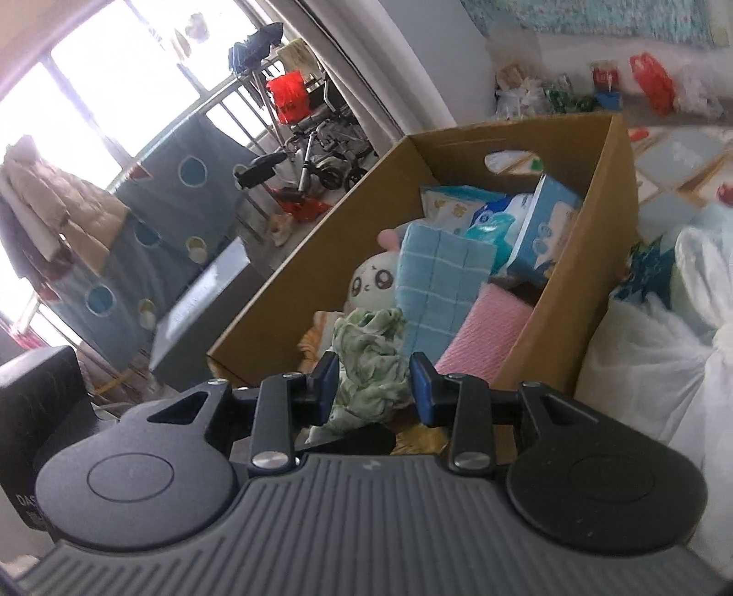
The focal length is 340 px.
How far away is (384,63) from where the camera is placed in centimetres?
129.2

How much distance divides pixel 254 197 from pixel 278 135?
464 mm

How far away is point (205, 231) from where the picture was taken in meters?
2.084

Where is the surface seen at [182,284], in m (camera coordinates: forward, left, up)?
(2.046, 1.260, -0.018)

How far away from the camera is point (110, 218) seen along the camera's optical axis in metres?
1.519

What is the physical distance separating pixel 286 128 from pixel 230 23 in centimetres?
102.8

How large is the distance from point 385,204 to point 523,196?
0.569 feet

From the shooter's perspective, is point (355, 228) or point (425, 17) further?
point (425, 17)

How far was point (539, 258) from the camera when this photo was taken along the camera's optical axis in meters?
0.257

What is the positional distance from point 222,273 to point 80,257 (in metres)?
0.955

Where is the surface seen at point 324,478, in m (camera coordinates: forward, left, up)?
(0.055, 0.009, -0.036)

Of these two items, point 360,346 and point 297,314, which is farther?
point 297,314

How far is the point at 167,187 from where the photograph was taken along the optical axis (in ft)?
6.170

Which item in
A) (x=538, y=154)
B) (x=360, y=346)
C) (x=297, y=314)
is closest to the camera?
(x=360, y=346)

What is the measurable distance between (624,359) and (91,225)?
204.8cm

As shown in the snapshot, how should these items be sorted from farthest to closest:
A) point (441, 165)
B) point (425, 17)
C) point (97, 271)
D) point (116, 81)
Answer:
point (116, 81) → point (97, 271) → point (425, 17) → point (441, 165)

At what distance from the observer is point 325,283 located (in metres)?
0.394

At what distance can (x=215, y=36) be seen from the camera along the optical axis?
183.1 cm

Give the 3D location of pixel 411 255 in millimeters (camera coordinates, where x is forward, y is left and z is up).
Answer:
(296, -34, 23)

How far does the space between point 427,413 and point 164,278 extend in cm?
232.5

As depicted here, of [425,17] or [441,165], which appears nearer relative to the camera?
[441,165]

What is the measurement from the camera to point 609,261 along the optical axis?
0.202m

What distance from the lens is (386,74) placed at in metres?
1.329
